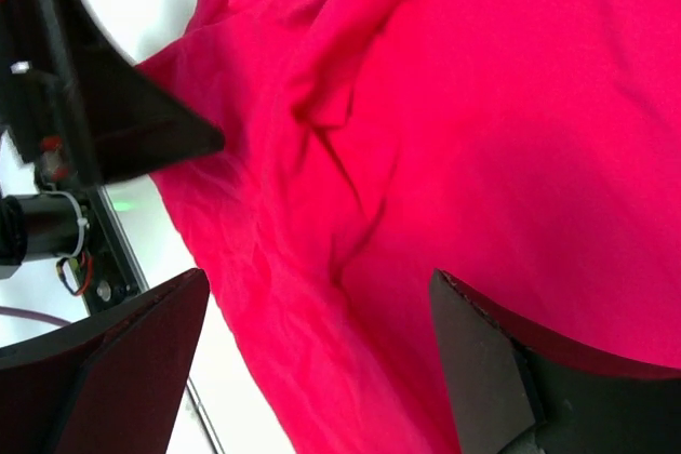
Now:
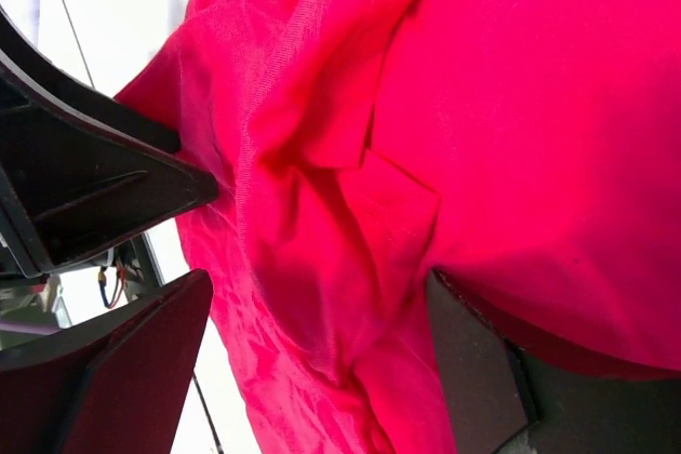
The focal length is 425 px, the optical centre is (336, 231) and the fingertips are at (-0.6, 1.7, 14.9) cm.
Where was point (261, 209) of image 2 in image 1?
[285, 147]
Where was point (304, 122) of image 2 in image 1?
[315, 90]
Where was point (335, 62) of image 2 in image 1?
[335, 52]
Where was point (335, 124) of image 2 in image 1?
[331, 98]
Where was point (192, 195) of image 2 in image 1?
[206, 143]
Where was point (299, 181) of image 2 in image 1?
[309, 132]
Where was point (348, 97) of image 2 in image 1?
[339, 79]
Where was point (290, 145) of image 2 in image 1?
[306, 104]
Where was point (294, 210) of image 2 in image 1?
[303, 152]
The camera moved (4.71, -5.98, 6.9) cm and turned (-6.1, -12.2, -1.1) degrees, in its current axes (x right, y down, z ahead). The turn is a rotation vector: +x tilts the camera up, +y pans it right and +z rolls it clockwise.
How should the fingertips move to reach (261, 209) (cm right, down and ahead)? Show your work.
In image 1: (285, 147)
Lens distortion: small
Corrected for the turn = (285, 147) rotated by (6.1, 12.2, 1.1) degrees = (378, 99)
Parallax in x = 378 − 261 = 117 px
Pixels from centre = 378 − 336 = 42 px
Depth = (focal length × move right − pixels from centre × move ahead) / parallax = (425 × 4.71 − 42 × 6.9) / 117 = (2001.75 − 289.8) / 117 = 1711.95 / 117 = 14.6 cm
Right of the camera = (x − centre x) × depth / focal length = (261 − 336) × 14.6 / 425 = -2.6 cm
Down from the camera = (y − centre y) × depth / focal length = (209 − 231) × 14.6 / 425 = -0.8 cm
Offset = (right, down, depth) − fingertips = (-2.6, -0.8, 14.6) − (-0.6, 1.7, 14.9) = (-2.0, -2.5, -0.3) cm
Between the fingers? no
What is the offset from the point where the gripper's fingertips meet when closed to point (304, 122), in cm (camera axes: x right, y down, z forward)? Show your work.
In image 1: (315, 90)
Lens distortion: small
Corrected for the turn = (315, 90) rotated by (6.1, 12.2, 1.1) degrees = (411, 36)
Parallax in x = 411 − 304 = 107 px
Pixels from centre = 411 − 336 = 75 px
Depth = (focal length × move right − pixels from centre × move ahead) / parallax = (425 × 4.71 − 75 × 6.9) / 107 = (2001.75 − 517.5) / 107 = 1484.25 / 107 = 13.9 cm
Right of the camera = (x − centre x) × depth / focal length = (304 − 336) × 13.9 / 425 = -1.0 cm
Down from the camera = (y − centre y) × depth / focal length = (122 − 231) × 13.9 / 425 = -3.6 cm
Offset = (right, down, depth) − fingertips = (-1.0, -3.6, 13.9) − (-0.6, 1.7, 14.9) = (-0.4, -5.3, -1.0) cm
Between the fingers? no
